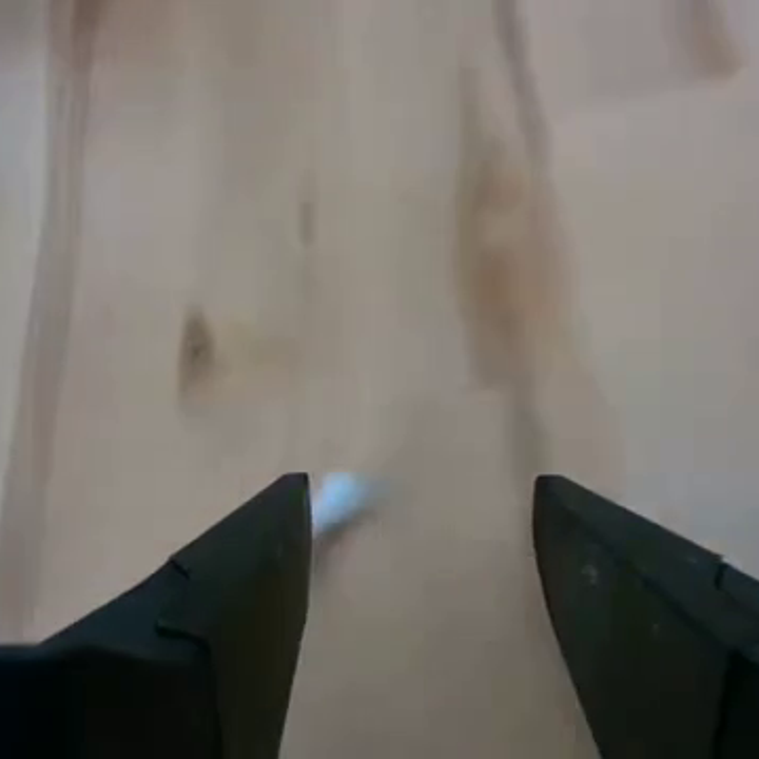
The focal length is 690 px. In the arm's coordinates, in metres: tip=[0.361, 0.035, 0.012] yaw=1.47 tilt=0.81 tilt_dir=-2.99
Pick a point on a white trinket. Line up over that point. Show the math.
White trinket: pixel (338, 500)
Spot straight below the gripper: (445, 530)
Gap right in the image ≈ -0.021 m
Gap up in the image ≈ 0.007 m
Image right, in the arm's axes = (cos(yaw), sin(yaw)) = (cos(1.47), sin(1.47)) = (0.101, 0.995)
Image up, in the arm's axes = (-sin(yaw), cos(yaw)) = (-0.995, 0.101)
Move = gap right × image right + gap up × image up = -0.021 × (0.101, 0.995) + 0.007 × (-0.995, 0.101) = (-0.009, -0.020) m
Target = tip + move = (0.361, 0.035) + (-0.009, -0.020) = (0.352, 0.015) m
Length of the move = √((-0.009)² + (-0.020)²) = 0.022 m
Lined up already (within 0.02 m)? 0.022 ≥ 0.02, so no
